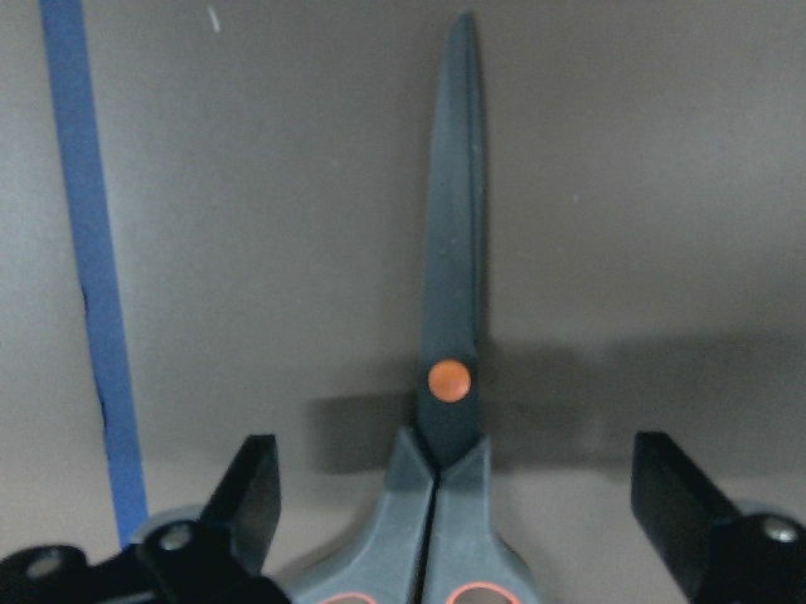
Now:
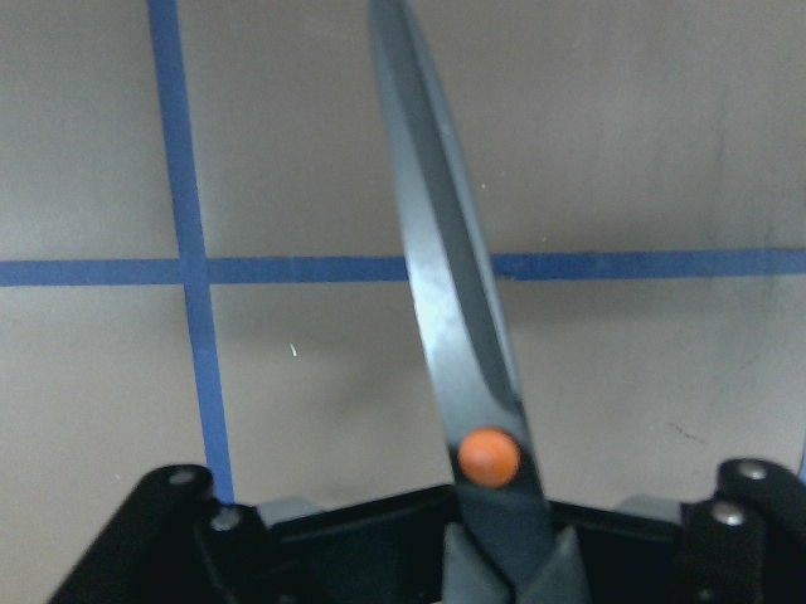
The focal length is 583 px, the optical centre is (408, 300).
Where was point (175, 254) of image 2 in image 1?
out of view
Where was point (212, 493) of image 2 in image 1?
on the gripper
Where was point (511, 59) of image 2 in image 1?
out of view
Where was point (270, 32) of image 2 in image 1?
out of view
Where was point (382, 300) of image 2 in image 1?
out of view
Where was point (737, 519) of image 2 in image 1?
on the gripper
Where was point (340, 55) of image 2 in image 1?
out of view
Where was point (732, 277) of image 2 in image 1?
out of view
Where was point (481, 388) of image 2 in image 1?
moved
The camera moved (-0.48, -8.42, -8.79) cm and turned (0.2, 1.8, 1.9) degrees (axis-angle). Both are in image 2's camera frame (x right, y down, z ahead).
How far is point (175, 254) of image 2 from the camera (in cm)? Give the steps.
Same point in image 1: out of view, so can't triangulate
Depth by eye: about 21.0 cm
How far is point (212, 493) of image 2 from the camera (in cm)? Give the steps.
Same point in image 1: it moves with the camera, so can't triangulate
Depth by eye: about 11.1 cm
